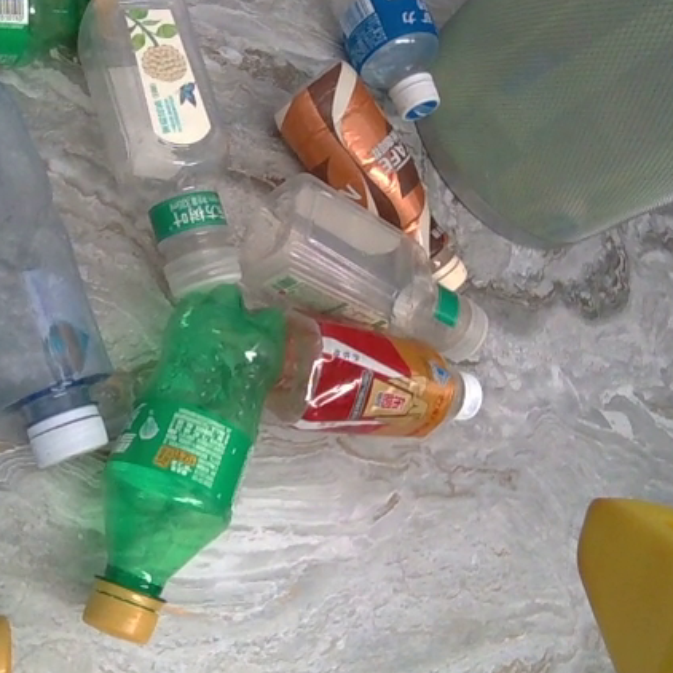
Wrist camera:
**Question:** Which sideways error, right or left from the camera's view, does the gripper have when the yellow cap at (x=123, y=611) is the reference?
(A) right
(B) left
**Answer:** A

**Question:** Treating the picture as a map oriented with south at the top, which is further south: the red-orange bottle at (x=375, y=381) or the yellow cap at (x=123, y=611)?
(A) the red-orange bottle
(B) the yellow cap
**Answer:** A

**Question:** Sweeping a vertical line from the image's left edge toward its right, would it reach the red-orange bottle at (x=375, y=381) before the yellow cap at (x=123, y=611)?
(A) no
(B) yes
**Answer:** A

